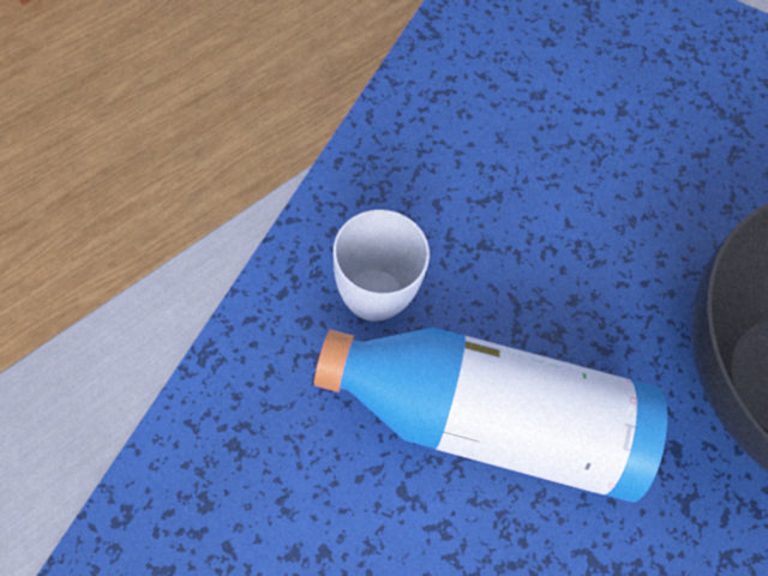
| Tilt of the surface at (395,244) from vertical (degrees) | 8° |
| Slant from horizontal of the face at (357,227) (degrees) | 88° |
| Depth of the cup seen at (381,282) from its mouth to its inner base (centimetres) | 5.5 centimetres |
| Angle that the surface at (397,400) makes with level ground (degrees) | 49° |
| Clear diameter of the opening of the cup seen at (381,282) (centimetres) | 4.7 centimetres |
